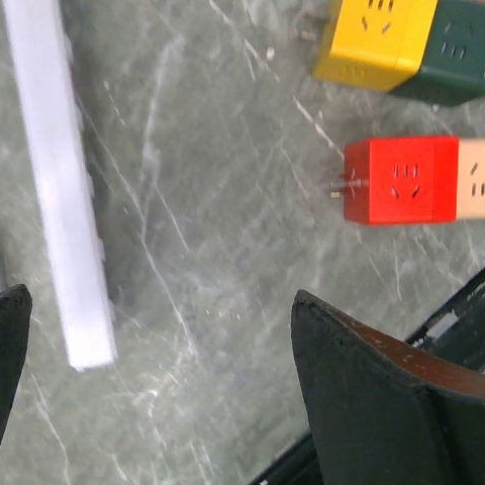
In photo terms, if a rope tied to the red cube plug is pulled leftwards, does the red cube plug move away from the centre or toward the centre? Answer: Toward the centre
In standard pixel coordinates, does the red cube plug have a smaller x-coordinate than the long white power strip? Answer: No
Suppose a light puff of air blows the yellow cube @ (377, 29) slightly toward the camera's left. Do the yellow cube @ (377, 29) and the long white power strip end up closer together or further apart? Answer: Closer together
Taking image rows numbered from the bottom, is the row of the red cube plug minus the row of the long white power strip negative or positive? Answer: Negative
